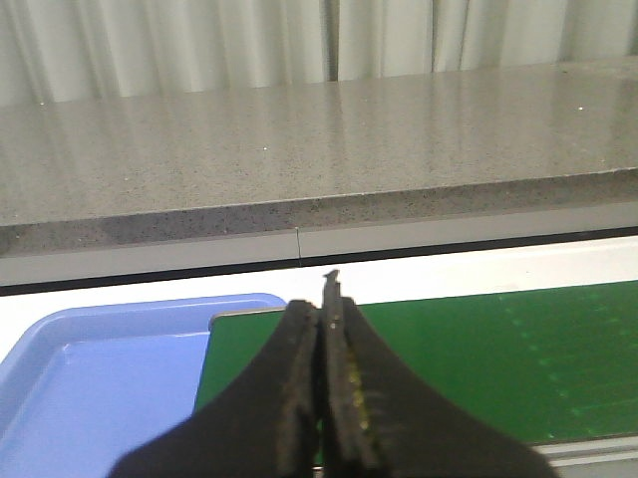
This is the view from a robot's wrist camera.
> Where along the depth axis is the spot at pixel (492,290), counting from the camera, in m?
Roughly 0.541 metres.
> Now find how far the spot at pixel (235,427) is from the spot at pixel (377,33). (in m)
Roughly 1.144 metres.
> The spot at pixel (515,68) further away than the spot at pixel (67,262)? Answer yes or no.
Yes.
